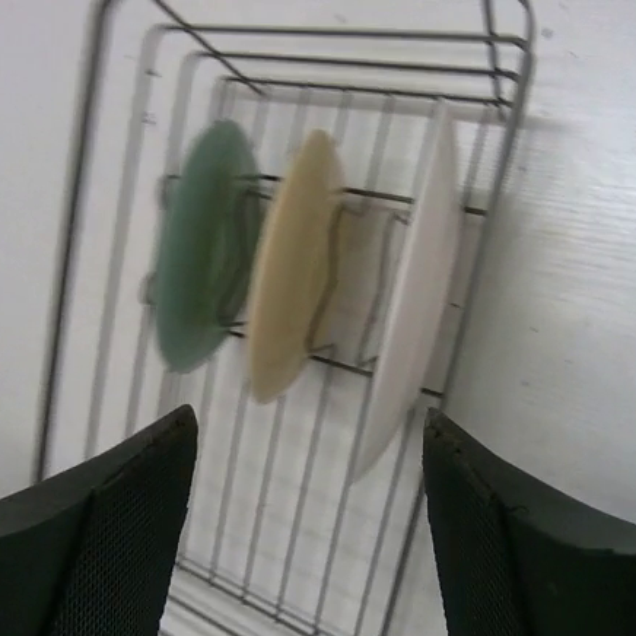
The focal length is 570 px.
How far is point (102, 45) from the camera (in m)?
0.473
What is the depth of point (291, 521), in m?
0.422
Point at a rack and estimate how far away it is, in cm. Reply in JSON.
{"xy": [293, 557], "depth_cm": 42.3}
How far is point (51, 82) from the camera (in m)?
0.502
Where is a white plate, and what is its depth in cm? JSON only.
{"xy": [426, 261], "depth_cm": 21.6}
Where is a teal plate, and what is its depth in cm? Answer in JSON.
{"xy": [212, 203], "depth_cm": 29.1}
